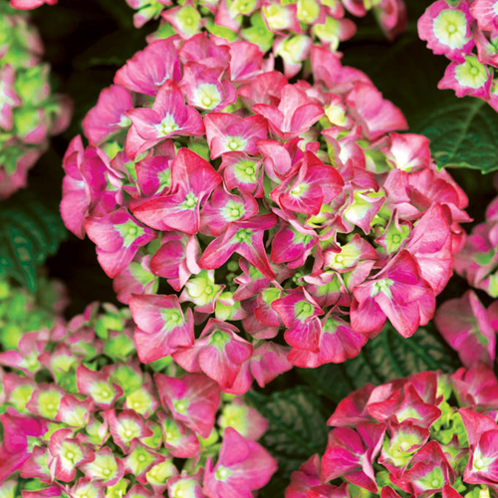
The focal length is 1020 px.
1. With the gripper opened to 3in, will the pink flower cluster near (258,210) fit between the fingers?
nope
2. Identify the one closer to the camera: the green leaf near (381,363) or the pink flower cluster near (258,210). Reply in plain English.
Between the green leaf near (381,363) and the pink flower cluster near (258,210), the lens is nearest to the pink flower cluster.
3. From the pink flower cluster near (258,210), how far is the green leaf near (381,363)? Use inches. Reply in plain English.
The pink flower cluster near (258,210) and the green leaf near (381,363) sit about 4.9in from each other.
